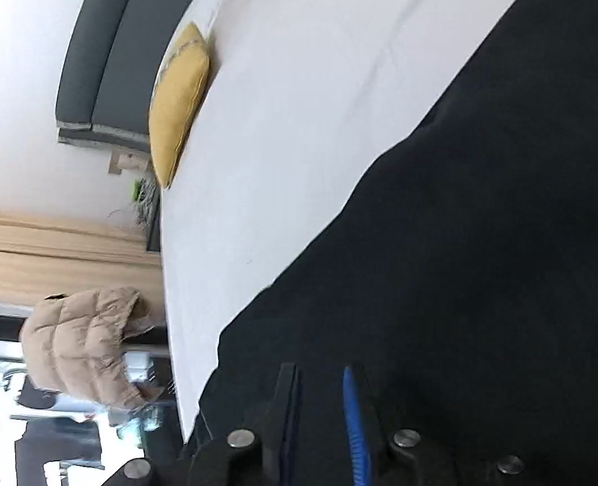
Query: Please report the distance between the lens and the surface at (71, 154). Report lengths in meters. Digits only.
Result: 1.677
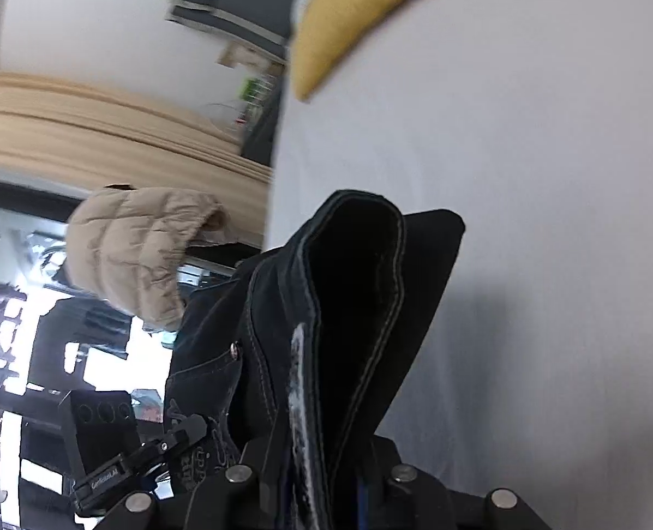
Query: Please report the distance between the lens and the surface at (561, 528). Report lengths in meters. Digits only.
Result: 0.093
